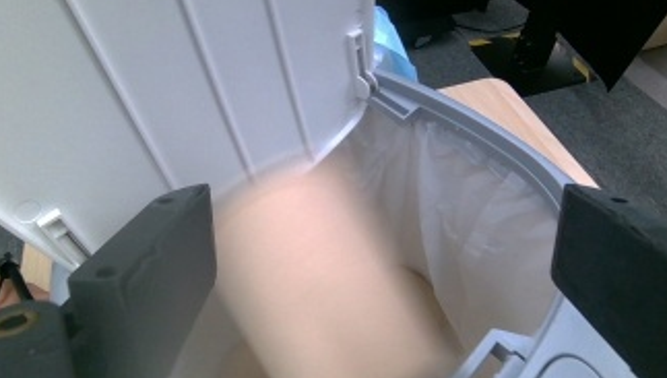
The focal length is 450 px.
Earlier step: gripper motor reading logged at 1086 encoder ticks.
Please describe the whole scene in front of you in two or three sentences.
My dark gripper fingers are at the left and right, over an open grey bin with a pale plastic liner and its lid raised. A blurred beige, rounded object is at the bin's opening. Behind it are a light wooden surface, some blue plastic and a dark grey floor with black and yellow markings.
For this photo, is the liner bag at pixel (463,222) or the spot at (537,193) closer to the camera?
The spot at (537,193) is closer.
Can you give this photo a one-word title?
Bin
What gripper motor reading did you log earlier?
I logged a gripper motor reading of 1086 encoder ticks.
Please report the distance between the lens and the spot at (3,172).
13.6 cm.
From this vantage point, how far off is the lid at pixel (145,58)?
It's roughly 15.0 cm from the lens.
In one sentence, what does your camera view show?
It shows a blurred beige object between my dark gripper fingers at the mouth of an open, lined grey bin.
